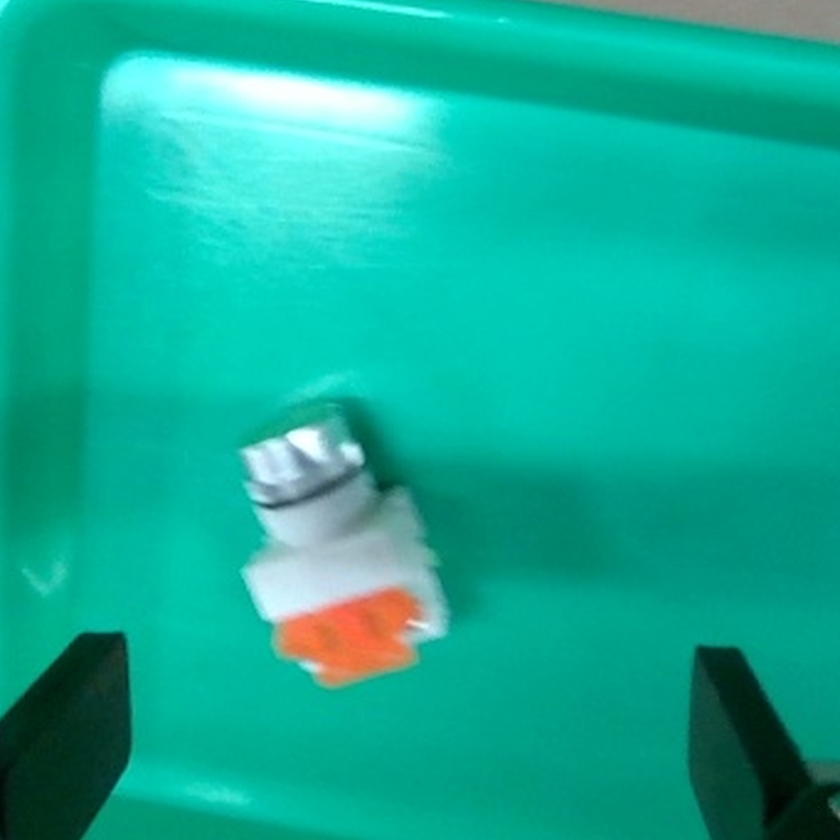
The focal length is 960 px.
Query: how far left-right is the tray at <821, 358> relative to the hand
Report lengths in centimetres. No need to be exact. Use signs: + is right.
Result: 10
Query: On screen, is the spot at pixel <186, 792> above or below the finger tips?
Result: below
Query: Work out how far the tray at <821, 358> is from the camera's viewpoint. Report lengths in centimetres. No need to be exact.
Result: 23
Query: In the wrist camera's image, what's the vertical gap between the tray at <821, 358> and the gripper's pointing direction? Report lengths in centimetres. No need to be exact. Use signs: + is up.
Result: 5
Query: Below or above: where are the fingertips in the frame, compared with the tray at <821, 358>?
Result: below
